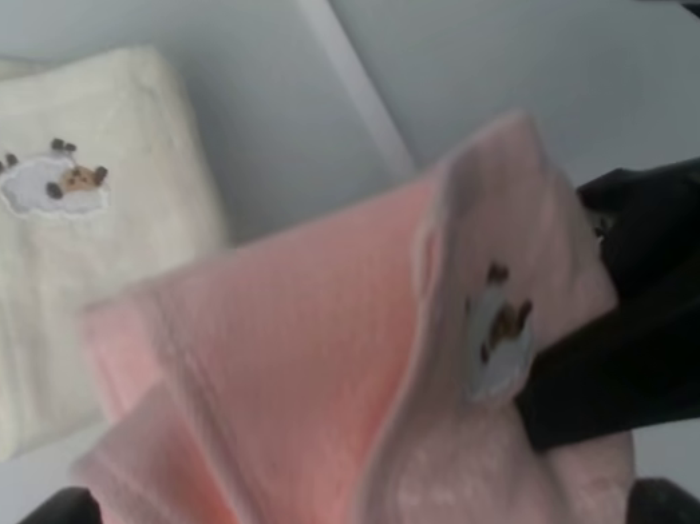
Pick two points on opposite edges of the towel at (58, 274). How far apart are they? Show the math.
Real size ≈ 12.4 cm
Opposite edges: (58, 67), (58, 437)
Size in the image = 437 - 67 = 370 px
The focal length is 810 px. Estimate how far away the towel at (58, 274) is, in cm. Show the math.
Distance from the camera = focal length · real size / size in the image = 810 · 12.4 / 370 = 27.1 cm
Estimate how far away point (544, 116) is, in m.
0.435
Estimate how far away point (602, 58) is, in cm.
45.6
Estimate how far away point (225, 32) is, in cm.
37.8
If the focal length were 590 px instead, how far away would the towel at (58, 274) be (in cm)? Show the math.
Distance from the camera = focal length · real size / size in the image = 590 · 12.4 / 370 = 19.8 cm
